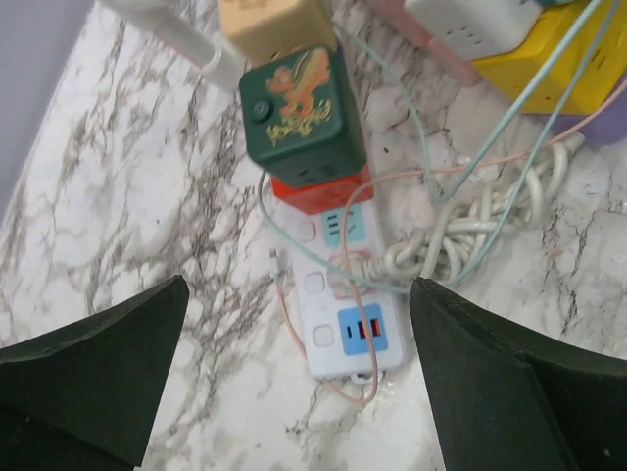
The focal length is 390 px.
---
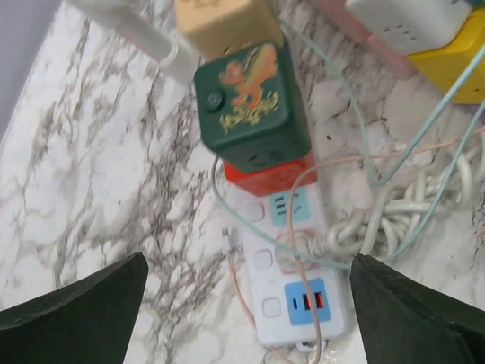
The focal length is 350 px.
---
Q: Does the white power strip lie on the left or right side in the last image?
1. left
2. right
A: 2
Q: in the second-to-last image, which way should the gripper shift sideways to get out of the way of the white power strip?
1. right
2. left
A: 2
